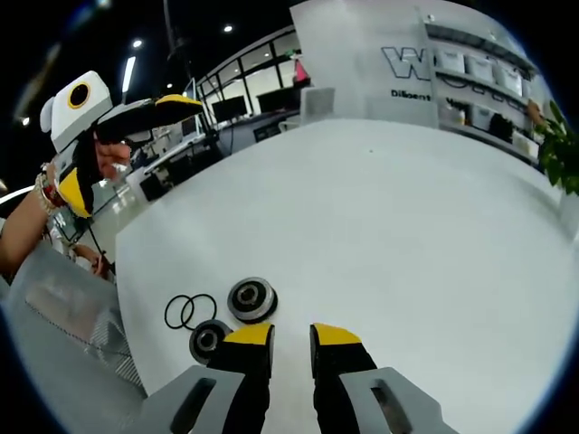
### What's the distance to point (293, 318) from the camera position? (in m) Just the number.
0.147

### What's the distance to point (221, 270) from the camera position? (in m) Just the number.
0.207

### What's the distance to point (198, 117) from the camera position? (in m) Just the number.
0.542

